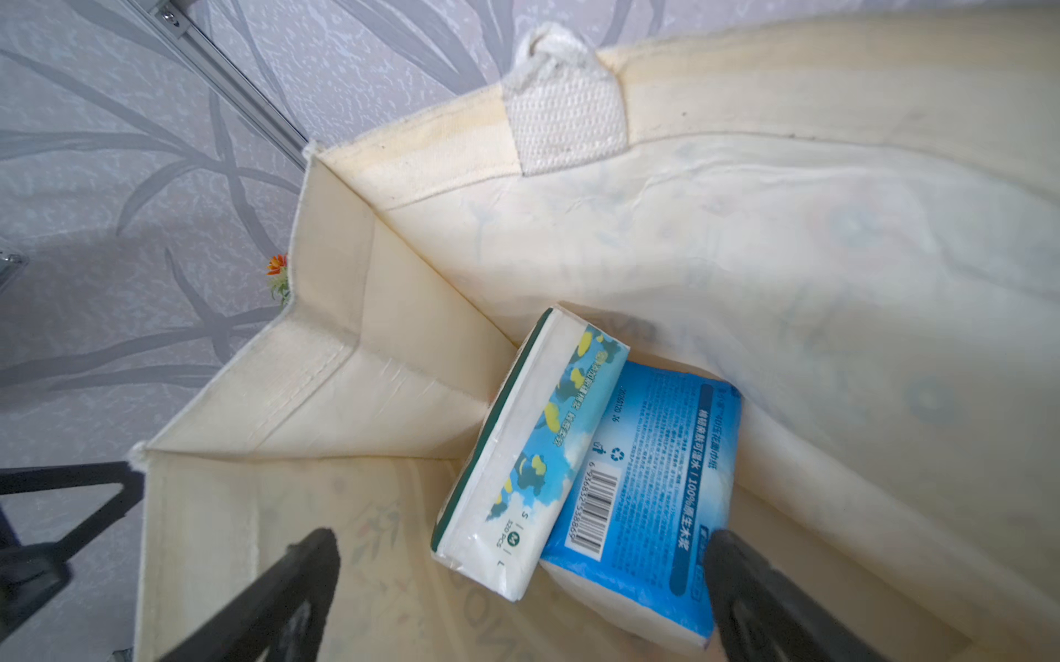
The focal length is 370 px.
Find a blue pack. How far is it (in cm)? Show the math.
Position in the image: (646, 506)
Endpoints: (625, 597), (719, 381)
Span in the image = √((719 − 625)² + (597 − 381)²) = 236 px
True span ≈ 12.5 cm
Depth = focal length × true span / span in the image = 370 × 12.5 / 236 = 19.6 cm
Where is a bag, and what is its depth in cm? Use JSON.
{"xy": [782, 198], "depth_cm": 11.3}
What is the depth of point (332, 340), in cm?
13.3
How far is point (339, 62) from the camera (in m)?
0.447
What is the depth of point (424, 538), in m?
0.219
